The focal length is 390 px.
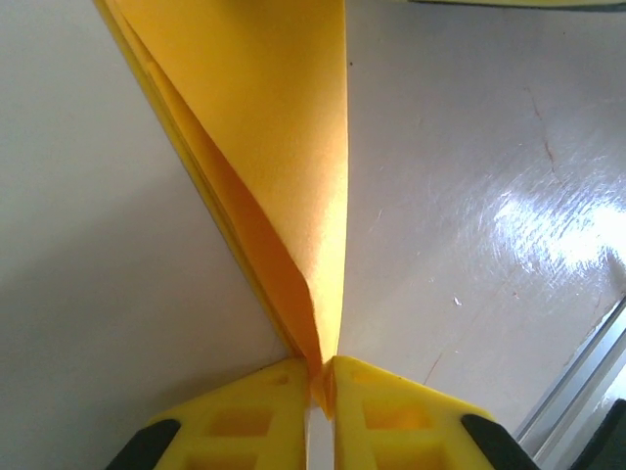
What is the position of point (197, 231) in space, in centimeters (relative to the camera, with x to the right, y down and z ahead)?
(-2.2, -0.1, 7.2)

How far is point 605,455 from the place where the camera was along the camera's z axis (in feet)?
0.74

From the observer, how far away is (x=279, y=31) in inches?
2.73

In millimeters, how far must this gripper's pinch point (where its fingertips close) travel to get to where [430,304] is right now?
44

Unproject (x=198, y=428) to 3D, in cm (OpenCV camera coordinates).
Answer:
(-1.9, 3.1, 6.2)

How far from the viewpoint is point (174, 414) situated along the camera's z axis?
0.07 meters

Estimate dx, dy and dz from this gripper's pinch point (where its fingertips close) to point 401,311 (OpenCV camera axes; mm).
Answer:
(24, -13, 17)

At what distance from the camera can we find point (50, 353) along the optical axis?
0.211 ft

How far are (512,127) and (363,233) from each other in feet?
0.20

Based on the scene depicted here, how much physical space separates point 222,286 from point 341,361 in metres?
0.03

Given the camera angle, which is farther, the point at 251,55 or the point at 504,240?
the point at 504,240

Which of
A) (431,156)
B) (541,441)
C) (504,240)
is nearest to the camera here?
(431,156)

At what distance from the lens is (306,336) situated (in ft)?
0.30

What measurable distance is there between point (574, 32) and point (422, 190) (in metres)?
0.08

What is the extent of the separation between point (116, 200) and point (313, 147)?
0.04 meters

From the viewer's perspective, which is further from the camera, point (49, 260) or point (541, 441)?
point (541, 441)

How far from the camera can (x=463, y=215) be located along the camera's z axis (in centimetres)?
11.4

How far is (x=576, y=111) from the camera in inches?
5.21

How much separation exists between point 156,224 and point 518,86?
10.7cm

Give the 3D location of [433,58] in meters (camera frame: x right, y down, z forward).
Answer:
(0.029, -0.042, 0.092)

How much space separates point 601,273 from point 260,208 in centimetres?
18.7

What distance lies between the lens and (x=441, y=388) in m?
0.14

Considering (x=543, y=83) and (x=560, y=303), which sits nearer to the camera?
(x=543, y=83)

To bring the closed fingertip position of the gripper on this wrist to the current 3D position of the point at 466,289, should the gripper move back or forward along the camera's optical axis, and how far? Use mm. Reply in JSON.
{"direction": "forward", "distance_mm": 32}

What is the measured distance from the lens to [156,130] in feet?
0.21

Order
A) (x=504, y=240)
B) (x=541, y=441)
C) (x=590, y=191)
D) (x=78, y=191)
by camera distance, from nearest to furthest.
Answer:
1. (x=78, y=191)
2. (x=504, y=240)
3. (x=590, y=191)
4. (x=541, y=441)

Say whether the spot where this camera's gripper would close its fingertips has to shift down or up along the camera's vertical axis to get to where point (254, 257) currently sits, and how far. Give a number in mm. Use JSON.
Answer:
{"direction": "up", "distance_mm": 30}
